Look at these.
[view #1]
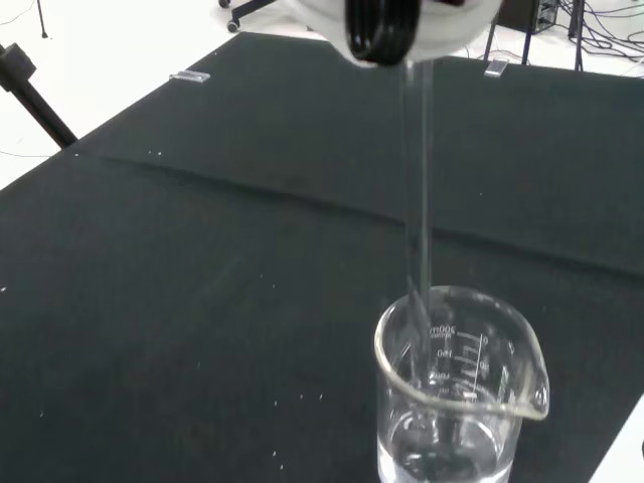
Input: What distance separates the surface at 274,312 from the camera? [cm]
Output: Around 41.1 cm
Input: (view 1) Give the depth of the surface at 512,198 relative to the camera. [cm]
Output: Around 49.8 cm
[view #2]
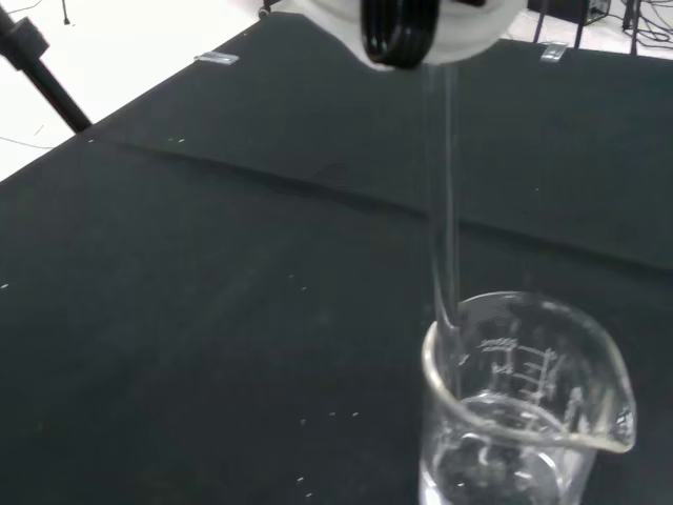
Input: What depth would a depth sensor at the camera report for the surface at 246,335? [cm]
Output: Around 37.2 cm
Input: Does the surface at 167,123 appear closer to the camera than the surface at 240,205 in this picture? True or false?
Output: False
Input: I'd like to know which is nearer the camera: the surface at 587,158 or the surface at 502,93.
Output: The surface at 587,158
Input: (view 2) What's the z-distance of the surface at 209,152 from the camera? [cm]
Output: Around 53.9 cm
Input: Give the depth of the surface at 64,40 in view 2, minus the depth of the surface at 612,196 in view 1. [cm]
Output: 243.8 cm
